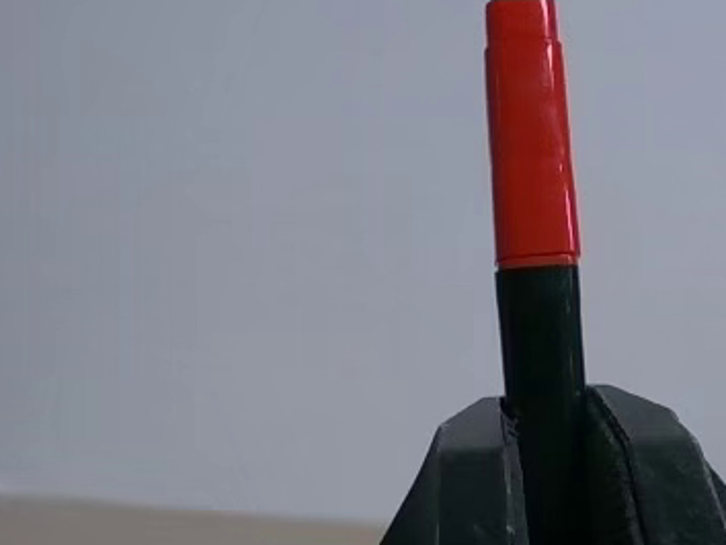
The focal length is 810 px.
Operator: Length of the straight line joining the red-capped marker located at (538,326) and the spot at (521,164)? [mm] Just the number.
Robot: 21
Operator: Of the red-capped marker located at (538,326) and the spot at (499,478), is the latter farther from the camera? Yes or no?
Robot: no
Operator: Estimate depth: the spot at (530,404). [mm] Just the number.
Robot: 93
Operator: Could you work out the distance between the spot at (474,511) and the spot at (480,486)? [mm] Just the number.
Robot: 4
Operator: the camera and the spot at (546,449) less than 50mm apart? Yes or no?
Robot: no
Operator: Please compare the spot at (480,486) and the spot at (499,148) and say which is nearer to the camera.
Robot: spot at (480,486)
